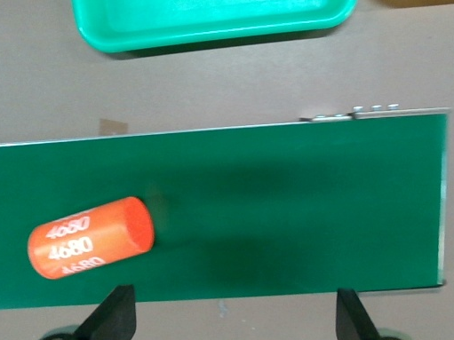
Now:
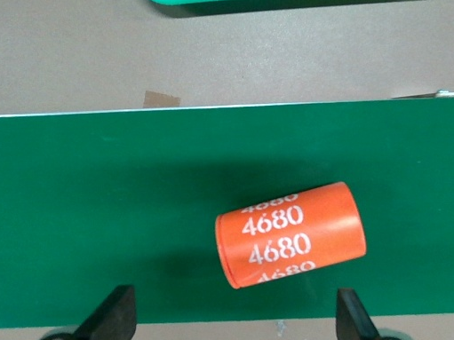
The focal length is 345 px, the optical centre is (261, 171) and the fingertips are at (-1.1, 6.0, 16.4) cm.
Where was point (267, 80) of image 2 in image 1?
[197, 106]
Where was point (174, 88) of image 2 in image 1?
[123, 115]
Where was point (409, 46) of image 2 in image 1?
[310, 75]
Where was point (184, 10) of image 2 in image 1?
[126, 54]
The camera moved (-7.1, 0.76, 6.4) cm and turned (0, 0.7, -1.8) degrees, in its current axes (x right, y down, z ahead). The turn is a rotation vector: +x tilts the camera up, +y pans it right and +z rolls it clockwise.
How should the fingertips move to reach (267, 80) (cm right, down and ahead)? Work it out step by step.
Same point in image 1: (197, 106)
Lens distortion: small
With the camera's turn undone = (197, 106) rotated by (0, -0.7, 1.8) degrees = (195, 104)
Disparity in x = 195 - 267 = -72 px
Pixels from centre = 195 - 261 = -66 px
Depth = (focal length * move right - pixels from centre * move ahead) / disparity = (345 * (-7.1) - (-66) * 6.4) / (-72) = (-2449.5 - (-422.4)) / (-72) = -2027.1 / (-72) = 28.2 cm
Right of the camera = (x - centre x) * depth / focal length = (267 - 261) * 28.2 / 345 = 0.5 cm
Down from the camera = (y - centre y) * depth / focal length = (80 - 171) * 28.2 / 345 = -7.4 cm
From the fingertips = (right, down, depth) - fingertips = (0.5, -7.4, 28.2) - (-1.1, 6.0, 16.4) = (1.6, -13.4, 11.8) cm
Would closing now pinch that exact spot? no
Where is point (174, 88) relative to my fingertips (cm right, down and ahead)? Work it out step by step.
Same point in image 1: (123, 115)
Lens distortion: small
With the camera's turn undone = (123, 115) rotated by (0, -0.7, 1.8) degrees = (120, 110)
Disparity in x = 120 - 174 = -54 px
Pixels from centre = 120 - 261 = -141 px
Depth = (focal length * move right - pixels from centre * move ahead) / disparity = (345 * (-7.1) - (-141) * 6.4) / (-54) = (-2449.5 - (-902.4)) / (-54) = -1547.1 / (-54) = 28.6 cm
Right of the camera = (x - centre x) * depth / focal length = (174 - 261) * 28.6 / 345 = -7.2 cm
Down from the camera = (y - centre y) * depth / focal length = (88 - 171) * 28.6 / 345 = -6.9 cm
From the fingertips = (right, down, depth) - fingertips = (-7.2, -6.9, 28.6) - (-1.1, 6.0, 16.4) = (-6.1, -12.9, 12.2) cm
Would closing now pinch that exact spot? no
